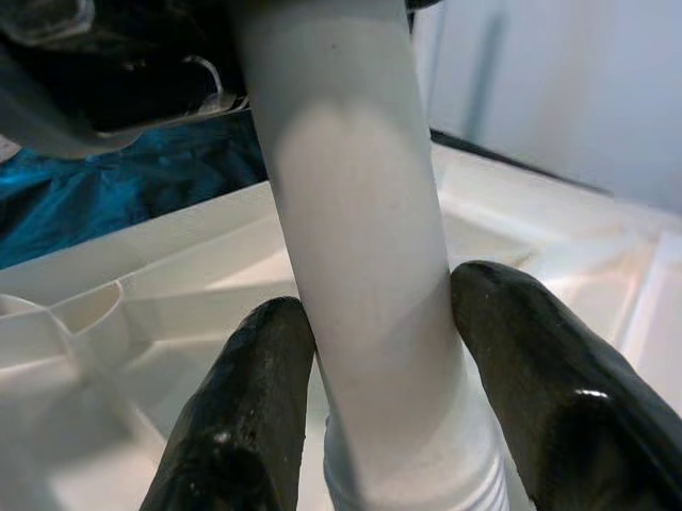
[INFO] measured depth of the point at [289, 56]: 7.1 centimetres
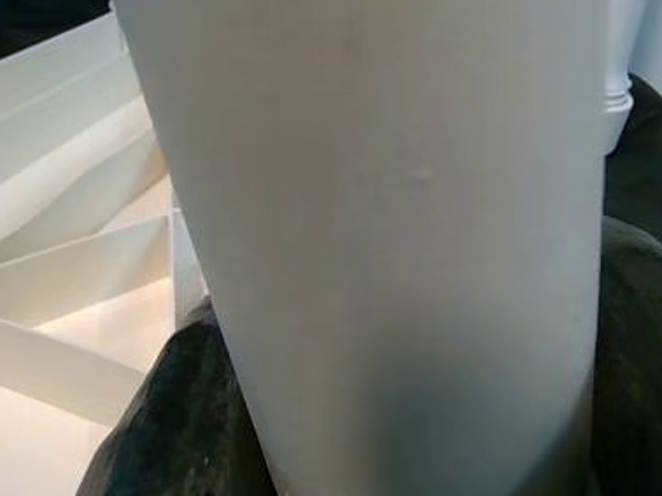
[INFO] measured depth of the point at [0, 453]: 25.5 centimetres
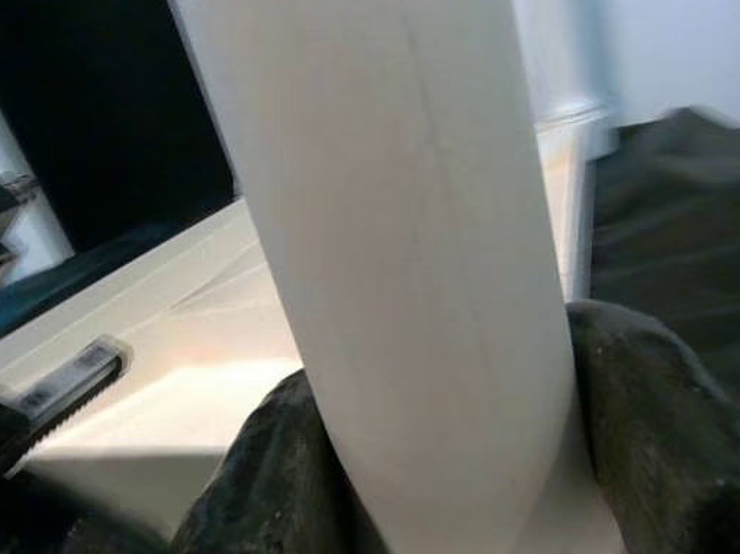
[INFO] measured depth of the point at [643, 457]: 6.2 centimetres
